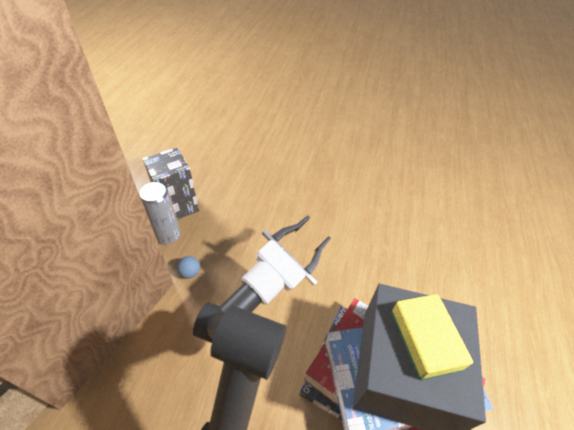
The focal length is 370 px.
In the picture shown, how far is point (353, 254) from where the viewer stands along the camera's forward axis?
0.764 meters

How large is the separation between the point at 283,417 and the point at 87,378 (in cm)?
31.7

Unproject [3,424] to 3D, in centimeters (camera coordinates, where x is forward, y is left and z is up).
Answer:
(49.0, 37.8, -27.9)

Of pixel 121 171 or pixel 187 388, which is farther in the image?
pixel 187 388

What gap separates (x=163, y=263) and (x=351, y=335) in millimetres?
338

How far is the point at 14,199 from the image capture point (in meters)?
0.358

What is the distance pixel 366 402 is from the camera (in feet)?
1.514

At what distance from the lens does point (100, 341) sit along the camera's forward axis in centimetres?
57.3

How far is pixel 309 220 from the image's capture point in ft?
2.684

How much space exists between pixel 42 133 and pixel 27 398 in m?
0.388

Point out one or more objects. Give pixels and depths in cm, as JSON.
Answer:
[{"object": "sponge", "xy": [430, 337], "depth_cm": 43.4}, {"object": "ball", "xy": [188, 267], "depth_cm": 68.4}, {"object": "box", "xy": [397, 376], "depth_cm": 43.4}, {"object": "can", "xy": [160, 212], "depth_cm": 68.5}]

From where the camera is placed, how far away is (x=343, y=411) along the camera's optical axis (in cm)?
51.9

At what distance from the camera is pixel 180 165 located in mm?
725

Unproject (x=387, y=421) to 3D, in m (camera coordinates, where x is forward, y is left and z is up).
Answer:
(0.491, -0.135, -0.276)

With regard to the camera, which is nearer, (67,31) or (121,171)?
(67,31)

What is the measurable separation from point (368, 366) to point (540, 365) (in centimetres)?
38.9

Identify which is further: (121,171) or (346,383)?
(346,383)

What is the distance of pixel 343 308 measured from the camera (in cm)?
66.7
